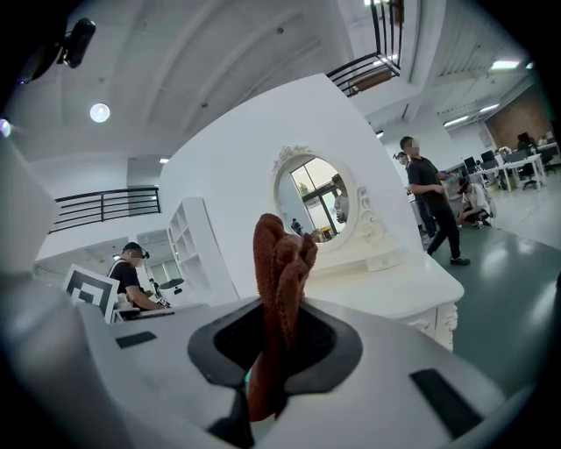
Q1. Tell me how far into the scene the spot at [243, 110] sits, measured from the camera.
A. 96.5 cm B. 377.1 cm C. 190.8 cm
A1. A

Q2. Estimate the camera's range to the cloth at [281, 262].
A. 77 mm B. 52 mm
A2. A

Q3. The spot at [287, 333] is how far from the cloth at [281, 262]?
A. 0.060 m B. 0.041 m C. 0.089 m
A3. B

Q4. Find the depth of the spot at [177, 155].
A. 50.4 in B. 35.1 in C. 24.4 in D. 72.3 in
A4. D

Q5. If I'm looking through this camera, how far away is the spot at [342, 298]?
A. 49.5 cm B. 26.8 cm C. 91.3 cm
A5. A

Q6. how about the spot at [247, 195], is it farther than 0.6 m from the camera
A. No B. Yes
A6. B

